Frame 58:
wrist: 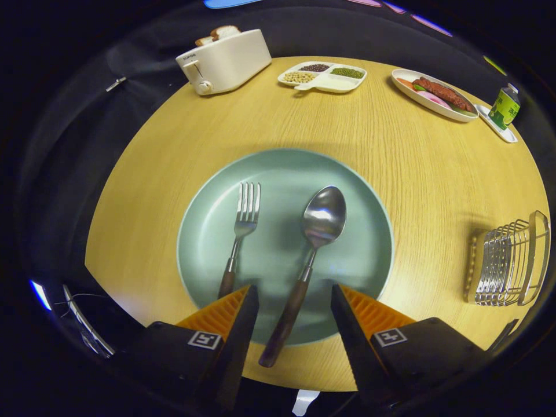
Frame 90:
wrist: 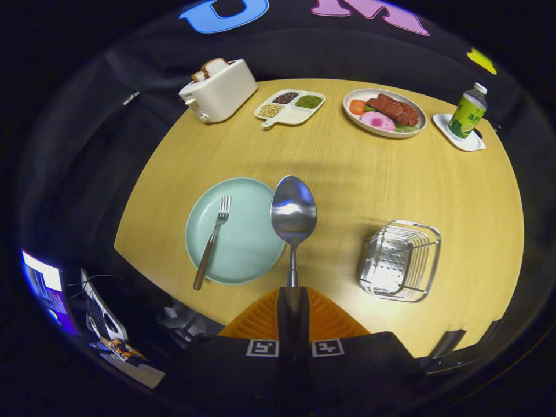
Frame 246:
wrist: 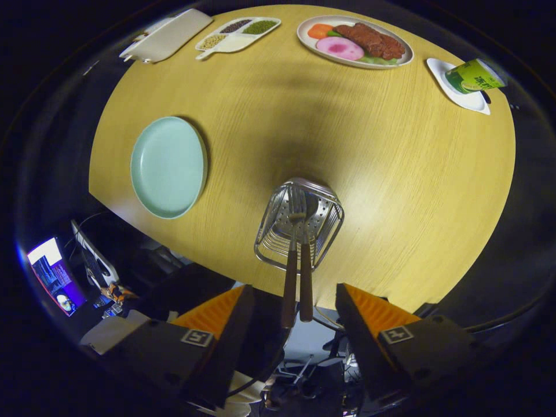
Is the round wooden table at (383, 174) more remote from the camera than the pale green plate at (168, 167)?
No.
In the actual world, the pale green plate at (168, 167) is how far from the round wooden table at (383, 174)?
0.371 m
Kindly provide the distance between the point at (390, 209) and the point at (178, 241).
Estimated: 0.407 m.
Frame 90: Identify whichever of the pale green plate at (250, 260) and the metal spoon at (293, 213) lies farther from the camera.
That would be the pale green plate.
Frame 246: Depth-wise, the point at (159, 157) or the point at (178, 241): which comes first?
I'd say the point at (159, 157).
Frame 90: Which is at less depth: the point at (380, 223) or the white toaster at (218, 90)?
It's the point at (380, 223).
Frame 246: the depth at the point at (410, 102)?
0.193 m.
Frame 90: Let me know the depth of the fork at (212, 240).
Its depth is about 0.322 m.
